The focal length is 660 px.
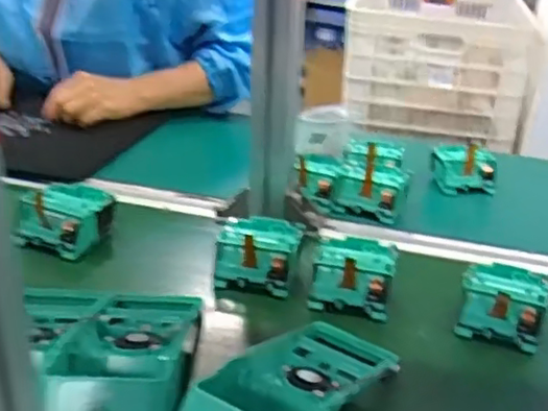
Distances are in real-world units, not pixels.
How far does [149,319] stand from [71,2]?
1.889 feet

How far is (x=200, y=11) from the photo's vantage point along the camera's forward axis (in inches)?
38.13

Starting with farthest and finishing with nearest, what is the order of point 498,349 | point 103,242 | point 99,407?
point 103,242 > point 498,349 > point 99,407

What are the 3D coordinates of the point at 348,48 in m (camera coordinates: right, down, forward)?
(0.175, -0.368, 1.560)

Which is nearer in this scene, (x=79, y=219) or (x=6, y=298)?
(x=6, y=298)

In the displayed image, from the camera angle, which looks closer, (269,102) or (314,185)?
(269,102)

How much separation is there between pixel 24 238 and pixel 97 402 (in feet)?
0.980

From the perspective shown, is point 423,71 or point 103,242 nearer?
point 103,242

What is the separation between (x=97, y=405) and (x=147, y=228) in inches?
12.89

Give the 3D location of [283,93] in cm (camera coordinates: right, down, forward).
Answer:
(1.0, -11.1, 66.8)

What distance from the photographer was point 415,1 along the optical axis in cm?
206.1

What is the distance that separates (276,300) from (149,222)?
0.196m

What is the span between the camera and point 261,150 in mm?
697

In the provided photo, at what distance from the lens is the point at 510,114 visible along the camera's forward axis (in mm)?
1540

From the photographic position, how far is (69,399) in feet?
1.445

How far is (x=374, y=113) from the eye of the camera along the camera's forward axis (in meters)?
1.643

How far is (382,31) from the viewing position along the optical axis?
1533 millimetres

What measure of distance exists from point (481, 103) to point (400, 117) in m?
0.203

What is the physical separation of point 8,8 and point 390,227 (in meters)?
0.644

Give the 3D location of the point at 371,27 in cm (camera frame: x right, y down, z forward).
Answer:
(22.4, -40.9, 152.4)

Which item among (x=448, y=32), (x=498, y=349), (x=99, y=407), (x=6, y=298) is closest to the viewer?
(x=6, y=298)

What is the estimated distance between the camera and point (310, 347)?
530mm

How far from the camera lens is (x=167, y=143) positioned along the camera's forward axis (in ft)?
3.341
